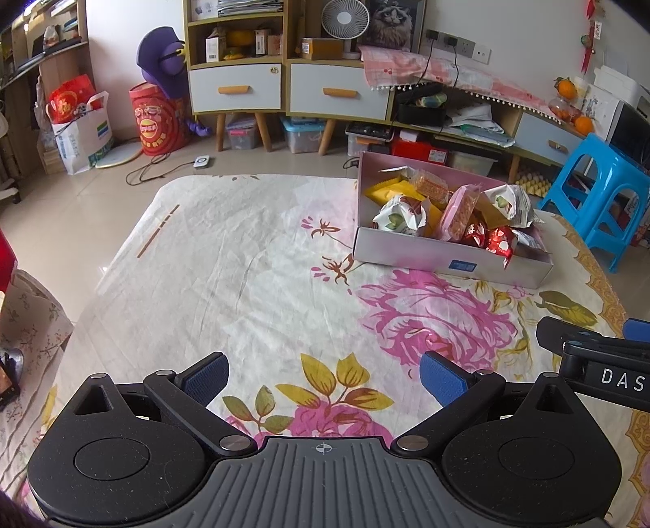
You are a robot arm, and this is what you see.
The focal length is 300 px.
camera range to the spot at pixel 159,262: 324 millimetres.
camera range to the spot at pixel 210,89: 931 millimetres.
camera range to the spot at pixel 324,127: 1105 millimetres.
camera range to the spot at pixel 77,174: 1130 millimetres.
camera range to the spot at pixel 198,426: 61 millimetres.
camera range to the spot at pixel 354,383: 247 millimetres.
